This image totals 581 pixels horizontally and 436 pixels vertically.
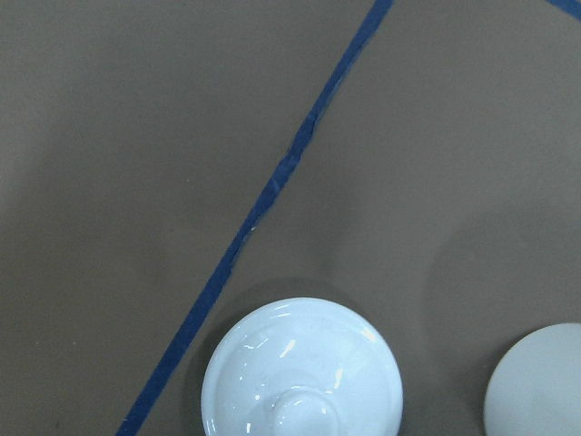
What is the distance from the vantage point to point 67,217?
0.233 metres

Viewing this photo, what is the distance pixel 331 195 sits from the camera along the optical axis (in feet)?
0.775

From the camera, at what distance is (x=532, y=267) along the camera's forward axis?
0.237m

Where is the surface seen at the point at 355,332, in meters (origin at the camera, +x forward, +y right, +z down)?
(0.222, 0.034, 0.059)

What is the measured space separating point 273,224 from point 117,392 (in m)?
0.124

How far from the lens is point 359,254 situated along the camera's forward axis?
0.235m

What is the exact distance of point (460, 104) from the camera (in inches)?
9.45

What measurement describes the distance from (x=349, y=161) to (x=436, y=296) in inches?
3.53

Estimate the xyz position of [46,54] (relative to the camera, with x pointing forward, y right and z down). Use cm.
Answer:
(23.7, -13.8, -9.4)

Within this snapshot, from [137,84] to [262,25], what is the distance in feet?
0.257

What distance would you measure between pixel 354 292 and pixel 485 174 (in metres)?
0.100

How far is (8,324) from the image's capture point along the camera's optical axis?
0.229m

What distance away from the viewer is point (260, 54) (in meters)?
0.239

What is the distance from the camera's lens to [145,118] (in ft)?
0.776

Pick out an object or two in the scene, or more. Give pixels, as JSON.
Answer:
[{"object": "lid", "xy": [303, 371]}]
